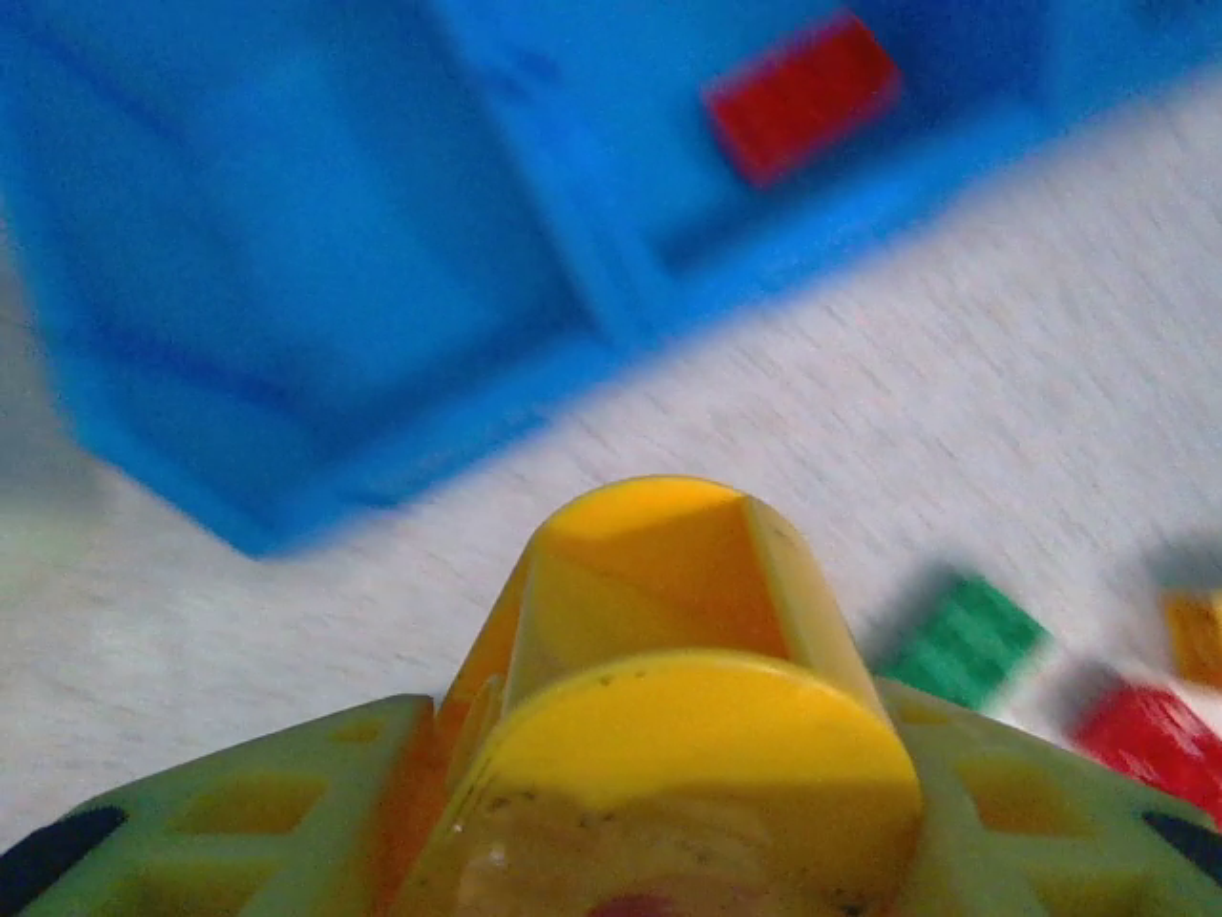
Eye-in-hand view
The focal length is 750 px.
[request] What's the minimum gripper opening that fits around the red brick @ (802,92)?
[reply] Approx. 4.1 centimeters
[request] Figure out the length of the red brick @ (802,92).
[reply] Approx. 6.7 centimeters
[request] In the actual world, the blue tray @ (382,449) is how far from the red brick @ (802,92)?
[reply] Approx. 20.0 centimeters
